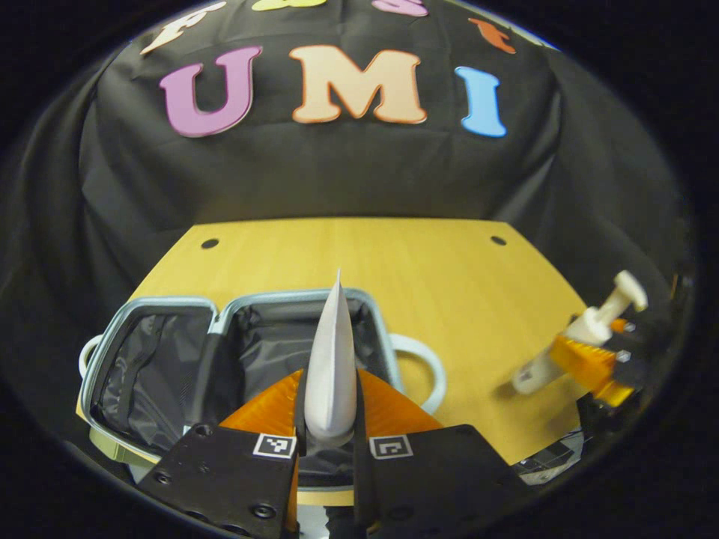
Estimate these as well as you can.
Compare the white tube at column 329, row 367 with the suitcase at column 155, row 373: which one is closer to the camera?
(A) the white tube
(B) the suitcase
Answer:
A
